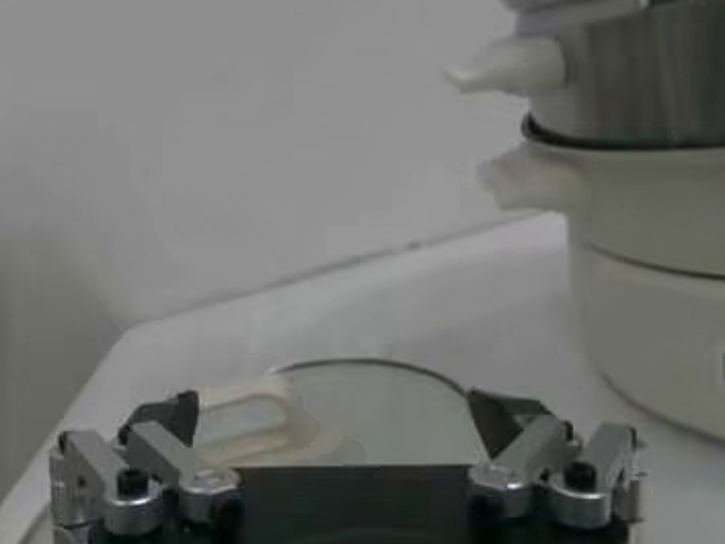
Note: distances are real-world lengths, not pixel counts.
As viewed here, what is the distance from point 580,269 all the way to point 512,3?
144 mm

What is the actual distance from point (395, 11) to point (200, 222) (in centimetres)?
28.6

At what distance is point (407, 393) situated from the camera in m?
0.444

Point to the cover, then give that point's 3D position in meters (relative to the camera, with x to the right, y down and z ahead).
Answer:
(378, 389), at (0.010, 0.078, 0.458)

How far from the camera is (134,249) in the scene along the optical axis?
70.2 cm

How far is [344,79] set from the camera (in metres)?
0.651

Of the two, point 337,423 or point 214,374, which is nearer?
point 337,423

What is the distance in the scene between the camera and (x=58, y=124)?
0.654 meters

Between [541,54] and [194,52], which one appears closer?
[541,54]

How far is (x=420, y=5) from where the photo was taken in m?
0.630

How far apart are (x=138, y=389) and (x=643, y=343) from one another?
15.47 inches

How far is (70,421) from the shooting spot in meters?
0.540

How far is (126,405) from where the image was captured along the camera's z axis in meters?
0.532

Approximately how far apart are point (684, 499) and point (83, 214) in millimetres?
597

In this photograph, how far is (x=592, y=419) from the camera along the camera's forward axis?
0.377 m

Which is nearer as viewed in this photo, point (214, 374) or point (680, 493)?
point (680, 493)

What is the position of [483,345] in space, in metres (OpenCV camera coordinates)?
(0.083, 0.051, 0.483)

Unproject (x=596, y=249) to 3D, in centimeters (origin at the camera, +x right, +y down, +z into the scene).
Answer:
(11.5, -1.2, 34.6)
